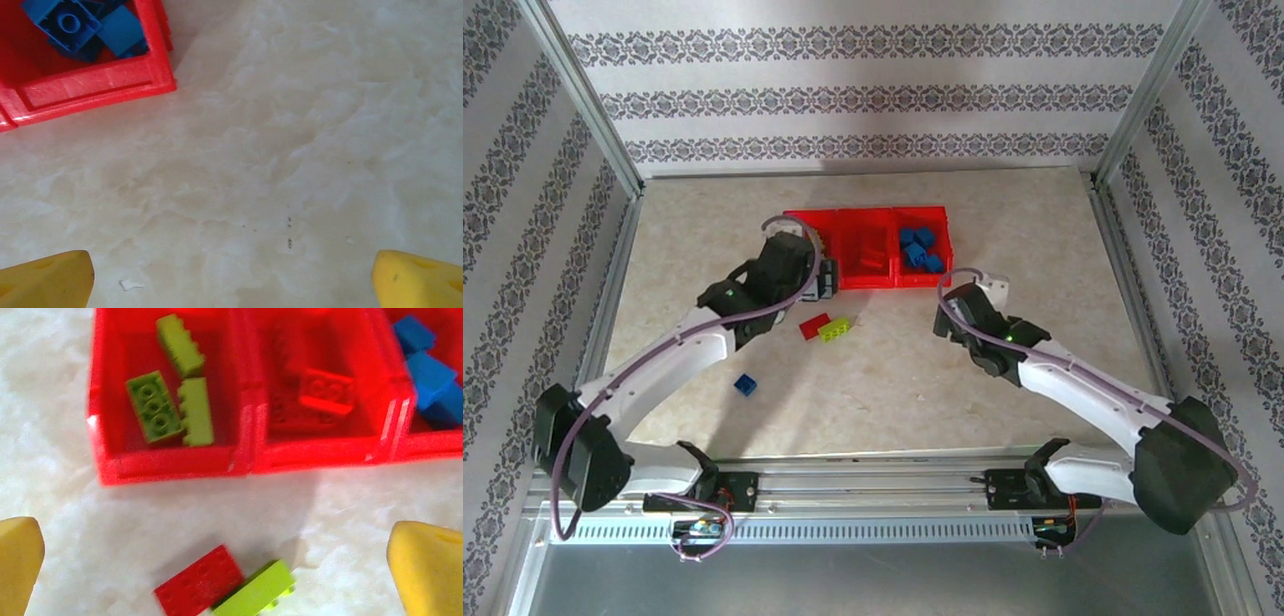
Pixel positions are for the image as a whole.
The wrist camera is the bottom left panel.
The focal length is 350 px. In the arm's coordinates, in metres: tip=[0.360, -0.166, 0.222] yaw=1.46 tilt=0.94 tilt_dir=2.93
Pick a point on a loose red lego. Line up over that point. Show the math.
Loose red lego: pixel (198, 583)
Spot straight below the gripper: (181, 569)
Error right in the picture ≈ 0.014 m
Error up in the picture ≈ -0.009 m
Picture right, in the arm's axes = (cos(yaw), sin(yaw)) = (cos(1.46), sin(1.46)) = (0.111, 0.994)
Picture up, in the arm's axes = (-sin(yaw), cos(yaw)) = (-0.994, 0.111)
Move = error right × picture right + error up × picture up = 0.014 × (0.111, 0.994) + (-0.009) × (-0.994, 0.111) = (0.010, 0.013) m
Goal = tip + move = (0.360, -0.166) + (0.010, 0.013) = (0.370, -0.153) m
Distance to move = √(0.010² + 0.013²) = 0.016 m
Lined up before moving (within 0.02 m)? 0.016 < 0.02, so yes
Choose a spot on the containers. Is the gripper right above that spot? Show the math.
Containers: pixel (240, 460)
Spot straight below the gripper: (181, 569)
Error right in the picture ≈ 0.043 m
Error up in the picture ≈ 0.080 m
Picture right, in the arm's axes = (cos(yaw), sin(yaw)) = (cos(1.46), sin(1.46)) = (0.111, 0.994)
Picture up, in the arm's axes = (-sin(yaw), cos(yaw)) = (-0.994, 0.111)
Move = error right × picture right + error up × picture up = 0.043 × (0.111, 0.994) + 0.080 × (-0.994, 0.111) = (-0.075, 0.052) m
Goal = tip + move = (0.360, -0.166) + (-0.075, 0.052) = (0.285, -0.114) m
Distance to move = √((-0.075)² + 0.052²) = 0.091 m
Lined up (within 0.02 m)? 0.091 ≥ 0.02, so no
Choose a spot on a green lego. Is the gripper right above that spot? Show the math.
Green lego: pixel (256, 591)
Spot straight below the gripper: (181, 569)
Error right in the picture ≈ 0.054 m
Error up in the picture ≈ -0.014 m
Picture right, in the arm's axes = (cos(yaw), sin(yaw)) = (cos(1.46), sin(1.46)) = (0.111, 0.994)
Picture up, in the arm's axes = (-sin(yaw), cos(yaw)) = (-0.994, 0.111)
Move = error right × picture right + error up × picture up = 0.054 × (0.111, 0.994) + (-0.014) × (-0.994, 0.111) = (0.020, 0.052) m
Goal = tip + move = (0.360, -0.166) + (0.020, 0.052) = (0.380, -0.114) m
Distance to move = √(0.020² + 0.052²) = 0.056 m
Lined up (within 0.02 m)? 0.056 ≥ 0.02, so no
